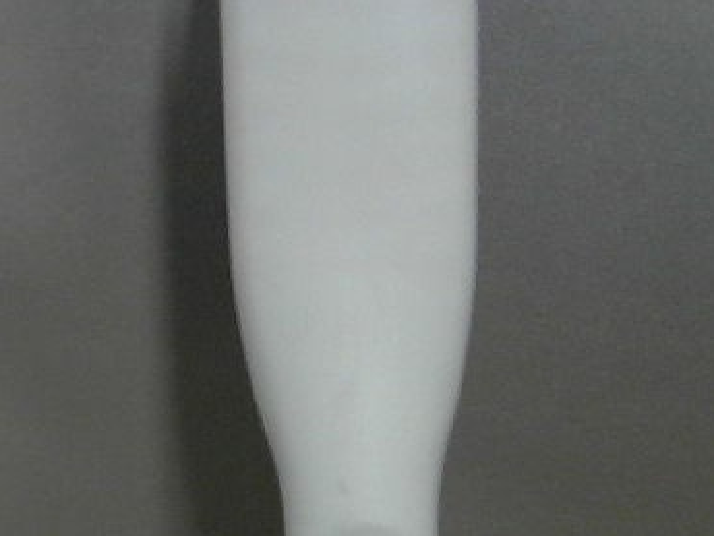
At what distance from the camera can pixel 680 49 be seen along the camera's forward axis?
22.1 cm

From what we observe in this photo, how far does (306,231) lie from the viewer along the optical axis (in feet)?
0.40

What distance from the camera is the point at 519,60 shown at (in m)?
0.22

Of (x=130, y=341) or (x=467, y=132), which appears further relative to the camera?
(x=130, y=341)

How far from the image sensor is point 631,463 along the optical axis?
0.738ft

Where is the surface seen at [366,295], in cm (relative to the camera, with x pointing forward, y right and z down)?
(12.2, 0.1, 0.4)

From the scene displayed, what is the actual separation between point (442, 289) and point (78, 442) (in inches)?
5.46

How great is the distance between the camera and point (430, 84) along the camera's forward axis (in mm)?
124

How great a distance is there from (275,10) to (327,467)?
6.3 cm

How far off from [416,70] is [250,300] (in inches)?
1.56

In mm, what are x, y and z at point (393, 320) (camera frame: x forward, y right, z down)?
(122, 5, 7)

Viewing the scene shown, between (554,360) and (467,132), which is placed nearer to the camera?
(467,132)

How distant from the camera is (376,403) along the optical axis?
12.2 centimetres

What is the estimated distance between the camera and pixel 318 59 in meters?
0.12

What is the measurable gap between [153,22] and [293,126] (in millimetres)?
117

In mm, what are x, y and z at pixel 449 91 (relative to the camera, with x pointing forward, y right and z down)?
(126, 13, -25)

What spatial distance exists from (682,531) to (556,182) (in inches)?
3.54

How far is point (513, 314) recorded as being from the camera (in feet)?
0.74

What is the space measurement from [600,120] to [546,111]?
13 millimetres

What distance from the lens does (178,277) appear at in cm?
22.5
